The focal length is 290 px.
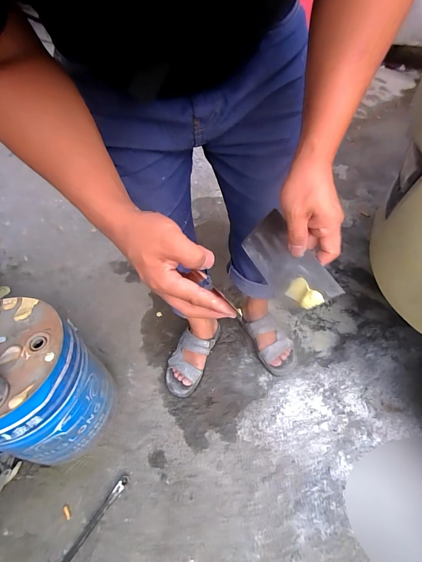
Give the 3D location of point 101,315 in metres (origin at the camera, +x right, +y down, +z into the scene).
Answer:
(-0.383, 0.122, 1.012)

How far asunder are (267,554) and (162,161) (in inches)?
31.09

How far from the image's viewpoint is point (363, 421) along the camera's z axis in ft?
2.396

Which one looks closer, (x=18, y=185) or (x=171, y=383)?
(x=171, y=383)

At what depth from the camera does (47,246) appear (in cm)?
120.6

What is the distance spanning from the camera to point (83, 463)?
2.366 feet

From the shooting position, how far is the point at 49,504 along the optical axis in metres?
0.678

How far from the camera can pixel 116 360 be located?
890 mm

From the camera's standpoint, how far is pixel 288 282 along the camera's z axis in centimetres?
37.7

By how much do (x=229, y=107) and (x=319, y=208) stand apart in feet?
0.684

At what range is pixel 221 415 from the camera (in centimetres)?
74.9

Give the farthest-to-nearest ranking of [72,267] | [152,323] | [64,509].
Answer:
[72,267] > [152,323] > [64,509]

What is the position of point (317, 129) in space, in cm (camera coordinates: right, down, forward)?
(11.4, -16.3, 30.9)

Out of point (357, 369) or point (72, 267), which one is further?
point (72, 267)

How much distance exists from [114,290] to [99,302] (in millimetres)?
67

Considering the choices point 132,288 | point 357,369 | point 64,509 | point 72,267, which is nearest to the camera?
point 64,509

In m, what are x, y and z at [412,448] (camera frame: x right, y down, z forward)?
(0.478, 0.400, 0.687)

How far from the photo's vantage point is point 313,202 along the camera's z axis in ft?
1.047

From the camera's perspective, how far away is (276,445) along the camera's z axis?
709mm

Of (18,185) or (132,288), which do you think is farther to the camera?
(18,185)

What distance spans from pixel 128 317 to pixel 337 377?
26.74 inches

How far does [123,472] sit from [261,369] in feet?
1.434

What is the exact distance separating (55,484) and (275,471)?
533mm
